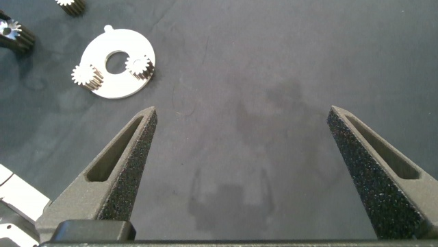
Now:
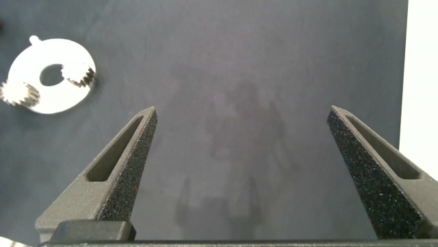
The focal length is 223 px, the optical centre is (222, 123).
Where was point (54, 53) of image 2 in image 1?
[121, 42]
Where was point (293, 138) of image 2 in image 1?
[341, 177]
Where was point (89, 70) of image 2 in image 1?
[149, 64]
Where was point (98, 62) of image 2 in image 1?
[158, 57]
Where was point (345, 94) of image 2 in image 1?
[415, 141]
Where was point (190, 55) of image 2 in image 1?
[249, 66]
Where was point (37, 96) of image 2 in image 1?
[101, 81]
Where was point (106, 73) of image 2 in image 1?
[164, 70]
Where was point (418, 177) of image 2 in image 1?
on the gripper
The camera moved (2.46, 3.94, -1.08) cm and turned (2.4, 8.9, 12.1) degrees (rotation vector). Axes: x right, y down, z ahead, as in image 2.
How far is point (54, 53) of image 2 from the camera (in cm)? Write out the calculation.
In image 1: (121, 42)
Lens distortion: small
With the camera's turn undone = (121, 42) rotated by (-2.4, -8.9, -12.1) degrees = (62, 74)
Parallax in y = 74 - 53 = 21 px
Pixels from centre = 74 - 123 = -49 px
Depth = (focal length * move down - pixels from centre * move ahead) / parallax = (223 * 3.94 - (-49) * (-1.08)) / 21 = (878.62 - 52.92) / 21 = 825.7 / 21 = 39.3 cm
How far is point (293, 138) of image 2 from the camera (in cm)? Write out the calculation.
In image 1: (341, 177)
Lens distortion: small
With the camera's turn undone = (341, 177) rotated by (-2.4, -8.9, -12.1) degrees = (309, 162)
Parallax in y = 162 - 138 = 24 px
Pixels from centre = 162 - 123 = 39 px
Depth = (focal length * move down - pixels from centre * move ahead) / parallax = (223 * 3.94 - 39 * (-1.08)) / 24 = (878.62 - (-42.12)) / 24 = 920.74 / 24 = 38.4 cm
